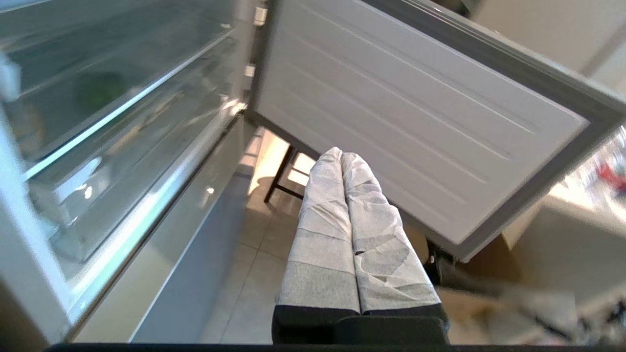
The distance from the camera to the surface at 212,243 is 27 in.
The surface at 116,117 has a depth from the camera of 15 in.
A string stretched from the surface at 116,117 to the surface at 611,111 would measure 23 in.
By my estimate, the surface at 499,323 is 55 in from the camera.
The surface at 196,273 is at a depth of 24 in.
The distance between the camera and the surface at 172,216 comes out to 22 in.
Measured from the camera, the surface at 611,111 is 14 in away.
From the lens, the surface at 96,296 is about 16 in away.
